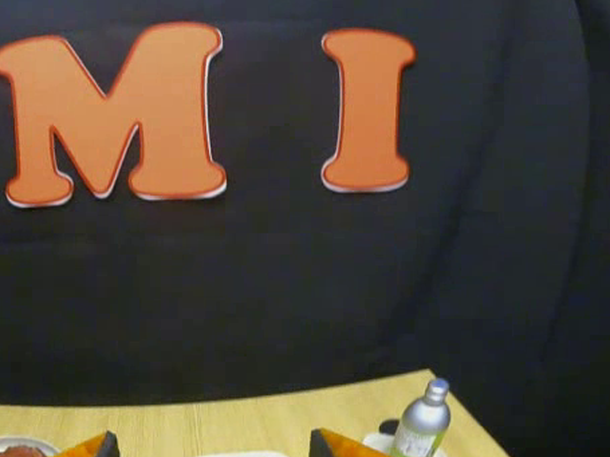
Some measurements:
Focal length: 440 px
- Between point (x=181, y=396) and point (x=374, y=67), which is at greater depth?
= point (x=181, y=396)
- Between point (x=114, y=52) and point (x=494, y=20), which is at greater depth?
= point (x=494, y=20)
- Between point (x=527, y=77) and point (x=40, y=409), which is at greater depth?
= point (x=527, y=77)
